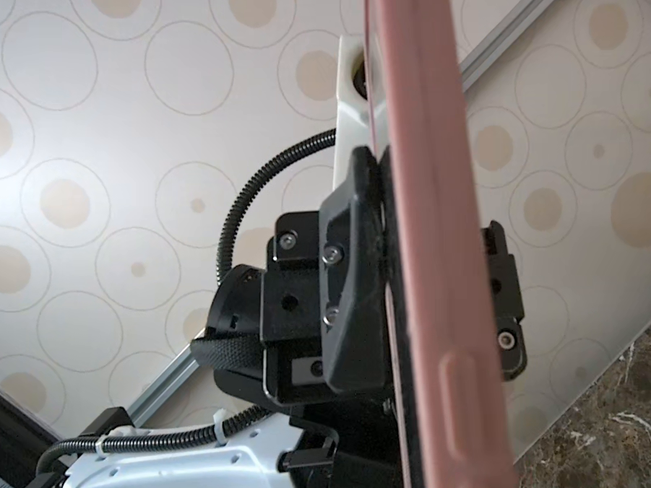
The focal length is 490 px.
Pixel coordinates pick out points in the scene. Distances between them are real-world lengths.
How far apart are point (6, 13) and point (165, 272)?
32.6 centimetres

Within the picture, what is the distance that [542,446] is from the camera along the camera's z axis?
2.029ft

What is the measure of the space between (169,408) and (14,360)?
0.20m

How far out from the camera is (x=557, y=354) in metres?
0.68

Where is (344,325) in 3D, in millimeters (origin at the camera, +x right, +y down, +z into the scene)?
(7, 23, 150)

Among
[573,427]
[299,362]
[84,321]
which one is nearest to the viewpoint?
[299,362]

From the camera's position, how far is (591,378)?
0.68 m

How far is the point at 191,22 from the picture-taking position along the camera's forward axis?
657 mm

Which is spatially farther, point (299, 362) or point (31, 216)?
point (31, 216)

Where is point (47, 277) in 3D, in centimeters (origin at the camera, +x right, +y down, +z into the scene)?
(-34.2, 4.3, 71.2)

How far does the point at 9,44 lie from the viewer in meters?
0.68

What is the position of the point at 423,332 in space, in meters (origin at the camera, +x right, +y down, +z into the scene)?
(0.013, 0.011, 0.060)

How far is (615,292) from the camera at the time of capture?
0.66m

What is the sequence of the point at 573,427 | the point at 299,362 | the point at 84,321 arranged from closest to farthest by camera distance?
1. the point at 299,362
2. the point at 573,427
3. the point at 84,321

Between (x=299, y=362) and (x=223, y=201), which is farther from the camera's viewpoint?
(x=223, y=201)

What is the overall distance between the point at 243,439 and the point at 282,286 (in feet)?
0.51

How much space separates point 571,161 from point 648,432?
352 mm

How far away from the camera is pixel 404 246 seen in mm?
64

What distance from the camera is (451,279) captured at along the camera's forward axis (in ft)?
0.20

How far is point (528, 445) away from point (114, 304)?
62.5cm

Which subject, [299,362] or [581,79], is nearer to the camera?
[299,362]

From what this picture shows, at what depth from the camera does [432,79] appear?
0.219 feet
